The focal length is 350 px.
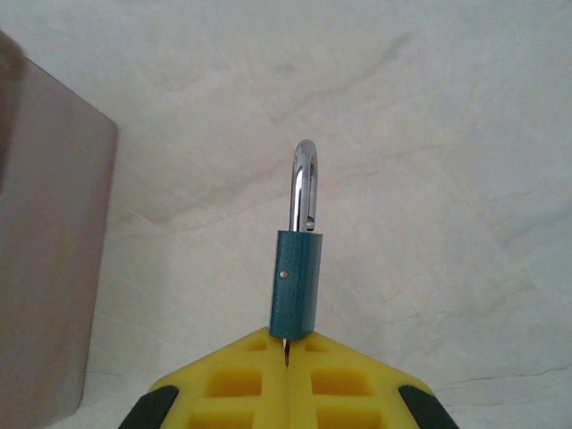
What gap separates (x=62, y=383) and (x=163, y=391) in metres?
0.154

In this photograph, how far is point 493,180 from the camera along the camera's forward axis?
18.2cm

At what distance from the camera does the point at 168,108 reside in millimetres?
215

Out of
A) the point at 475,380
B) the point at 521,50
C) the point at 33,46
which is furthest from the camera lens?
the point at 33,46

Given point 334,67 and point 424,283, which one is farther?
point 334,67

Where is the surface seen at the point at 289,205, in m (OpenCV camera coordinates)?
(0.004, -0.006, 0.194)

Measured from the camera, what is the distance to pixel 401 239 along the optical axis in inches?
7.19

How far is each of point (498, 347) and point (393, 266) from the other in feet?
0.200

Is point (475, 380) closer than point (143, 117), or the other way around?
point (475, 380)

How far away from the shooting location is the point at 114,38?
0.229 meters

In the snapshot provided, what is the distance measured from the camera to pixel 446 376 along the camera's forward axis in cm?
16.8

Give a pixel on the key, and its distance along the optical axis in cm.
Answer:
[295,281], 7.9 cm

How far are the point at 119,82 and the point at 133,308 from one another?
14.1cm

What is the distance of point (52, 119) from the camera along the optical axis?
161 mm

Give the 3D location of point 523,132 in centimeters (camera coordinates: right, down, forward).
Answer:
(12.8, -4.4, 18.4)

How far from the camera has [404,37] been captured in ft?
0.665

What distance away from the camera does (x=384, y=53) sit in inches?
7.98

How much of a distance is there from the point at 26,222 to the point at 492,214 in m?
0.219
